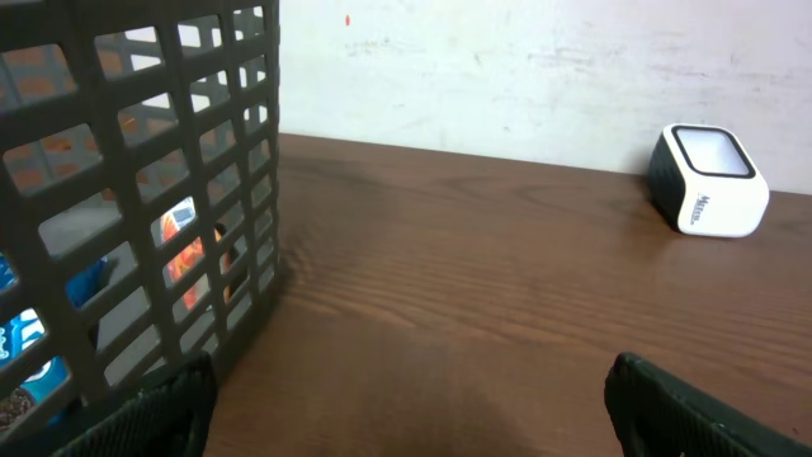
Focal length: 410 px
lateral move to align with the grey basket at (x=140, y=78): Left: 3.6 in.
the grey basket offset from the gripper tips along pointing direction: 3.1 in.
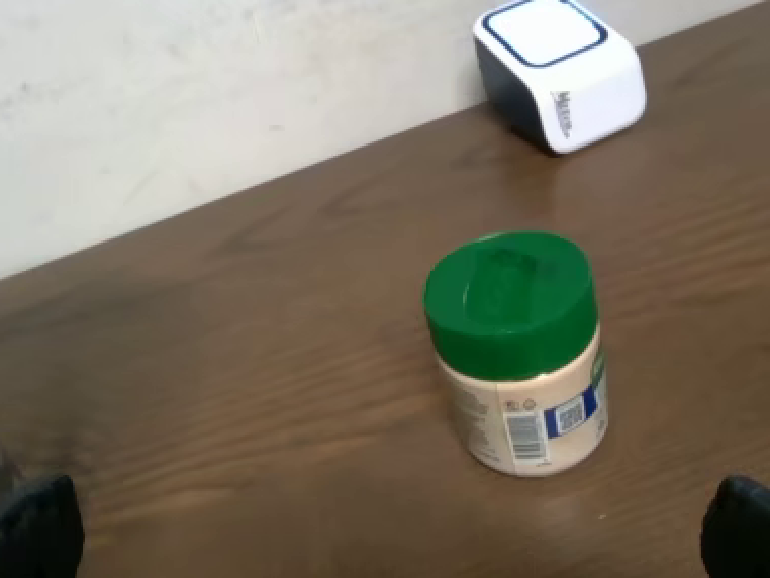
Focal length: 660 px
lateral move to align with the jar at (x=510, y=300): Right: 1.8 in.
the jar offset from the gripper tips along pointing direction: 5.8 in.
